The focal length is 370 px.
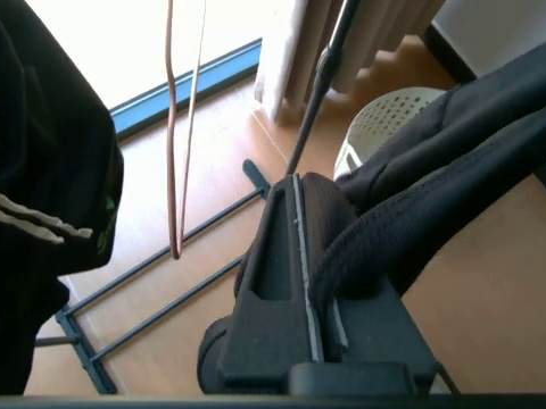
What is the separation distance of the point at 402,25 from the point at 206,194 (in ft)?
2.953

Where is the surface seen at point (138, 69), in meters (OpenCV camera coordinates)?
(-0.485, -0.485, 1.330)

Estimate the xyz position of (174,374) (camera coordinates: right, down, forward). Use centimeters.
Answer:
(-28.9, 49.7, 108.0)

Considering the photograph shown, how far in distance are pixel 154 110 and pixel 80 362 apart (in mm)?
832

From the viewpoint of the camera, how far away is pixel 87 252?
51.2 cm

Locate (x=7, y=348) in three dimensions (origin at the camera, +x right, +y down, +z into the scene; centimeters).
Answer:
(-27.6, 14.9, 38.2)

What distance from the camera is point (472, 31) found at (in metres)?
1.341

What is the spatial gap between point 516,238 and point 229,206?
1020mm

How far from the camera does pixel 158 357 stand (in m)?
1.089

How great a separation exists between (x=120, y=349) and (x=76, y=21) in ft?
3.362

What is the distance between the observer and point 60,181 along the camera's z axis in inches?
16.33

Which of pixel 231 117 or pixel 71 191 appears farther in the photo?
pixel 231 117

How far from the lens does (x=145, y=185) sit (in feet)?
4.087

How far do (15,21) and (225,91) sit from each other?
3.517 ft

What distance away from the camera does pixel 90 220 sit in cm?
48.0

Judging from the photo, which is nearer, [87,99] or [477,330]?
[87,99]

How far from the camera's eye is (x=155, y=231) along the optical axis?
3.936 feet

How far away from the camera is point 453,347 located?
1.166 meters

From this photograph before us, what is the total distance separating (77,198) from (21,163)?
160mm

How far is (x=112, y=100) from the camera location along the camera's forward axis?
4.254ft

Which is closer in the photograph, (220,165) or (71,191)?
(71,191)
